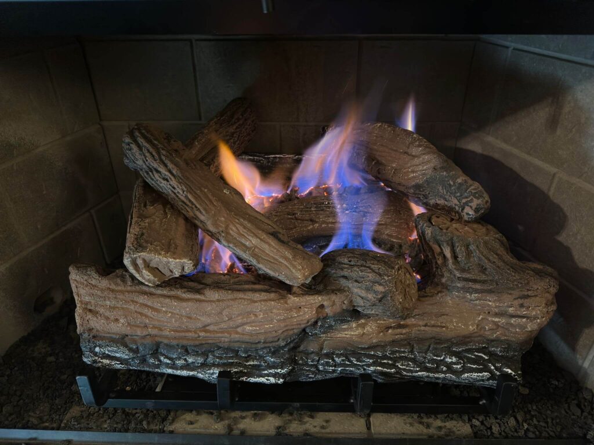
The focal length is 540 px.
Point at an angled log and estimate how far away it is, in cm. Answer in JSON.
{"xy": [216, 205], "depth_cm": 62.0}
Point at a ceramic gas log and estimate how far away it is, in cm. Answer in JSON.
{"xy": [330, 316], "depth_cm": 61.6}
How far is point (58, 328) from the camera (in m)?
0.795
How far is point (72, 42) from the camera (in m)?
0.828
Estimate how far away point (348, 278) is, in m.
0.607
